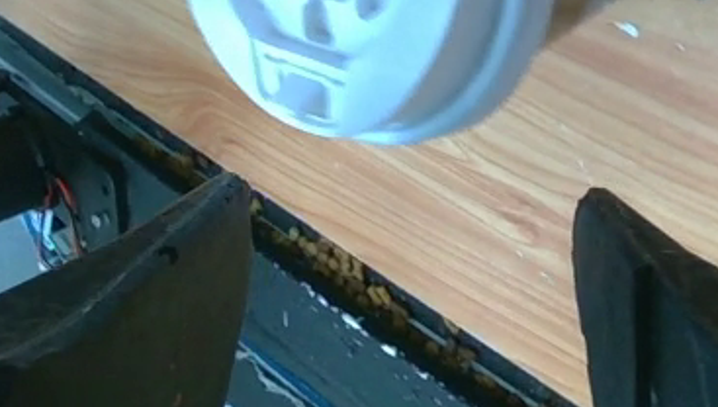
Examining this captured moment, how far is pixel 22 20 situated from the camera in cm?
52.7

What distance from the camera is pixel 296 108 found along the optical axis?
0.541 feet

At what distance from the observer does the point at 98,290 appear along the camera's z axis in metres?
0.098

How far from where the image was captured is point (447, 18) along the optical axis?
0.432ft

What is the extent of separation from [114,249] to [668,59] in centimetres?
16.1

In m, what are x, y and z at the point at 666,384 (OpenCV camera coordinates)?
(0.031, 0.018, 0.085)

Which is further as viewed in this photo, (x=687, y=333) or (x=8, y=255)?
(x=8, y=255)

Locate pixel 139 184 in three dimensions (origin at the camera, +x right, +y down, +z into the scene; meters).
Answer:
(-0.120, -0.012, 0.483)

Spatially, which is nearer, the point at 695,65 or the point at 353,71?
the point at 353,71

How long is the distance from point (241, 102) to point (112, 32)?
0.109 m

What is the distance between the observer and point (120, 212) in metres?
0.501

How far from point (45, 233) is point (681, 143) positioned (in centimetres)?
48.6

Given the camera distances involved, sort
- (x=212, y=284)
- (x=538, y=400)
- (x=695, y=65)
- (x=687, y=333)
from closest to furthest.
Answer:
(x=687, y=333), (x=212, y=284), (x=695, y=65), (x=538, y=400)

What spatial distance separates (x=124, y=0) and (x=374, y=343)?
0.687ft

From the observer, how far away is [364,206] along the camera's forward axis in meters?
0.340

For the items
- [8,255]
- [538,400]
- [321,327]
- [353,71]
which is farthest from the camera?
[8,255]

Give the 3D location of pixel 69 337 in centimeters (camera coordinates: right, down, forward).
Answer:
(-2.7, 1.2, 8.5)

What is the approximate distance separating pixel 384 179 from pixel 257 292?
0.130 metres

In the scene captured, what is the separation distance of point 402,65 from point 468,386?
23.0 centimetres

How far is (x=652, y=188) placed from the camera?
237 millimetres

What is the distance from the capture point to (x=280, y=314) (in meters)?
0.420

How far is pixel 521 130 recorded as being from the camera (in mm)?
265

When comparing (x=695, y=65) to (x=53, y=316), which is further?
(x=695, y=65)
